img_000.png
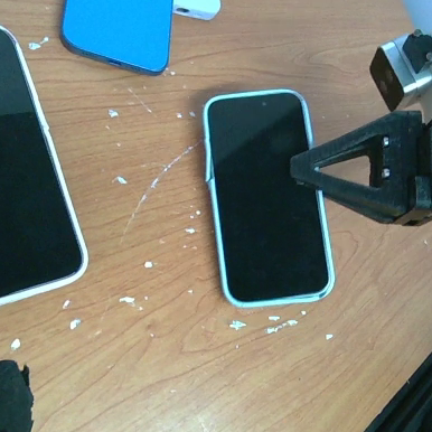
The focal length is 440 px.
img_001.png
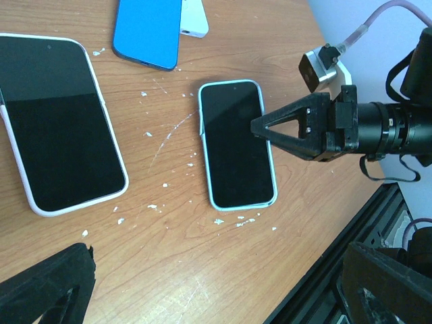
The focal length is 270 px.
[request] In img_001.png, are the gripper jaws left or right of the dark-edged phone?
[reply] right
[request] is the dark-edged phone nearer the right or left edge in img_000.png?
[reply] left
